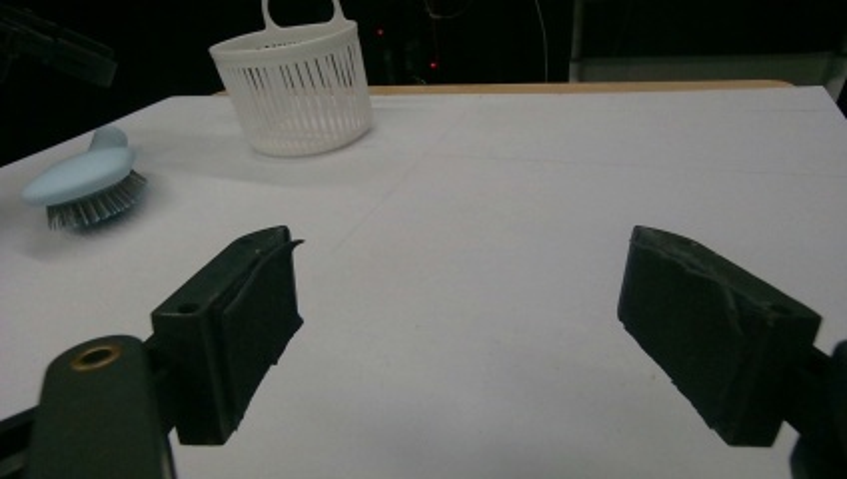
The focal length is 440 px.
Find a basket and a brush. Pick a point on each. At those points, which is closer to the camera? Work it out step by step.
Basket: pixel (290, 68), depth ~ 33.7 cm
Brush: pixel (88, 186), depth ~ 29.9 cm
Compare the depths: 29.9 < 33.7
Closer to the camera: brush
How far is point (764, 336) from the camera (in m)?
0.064
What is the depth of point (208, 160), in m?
0.417
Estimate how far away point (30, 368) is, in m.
0.214
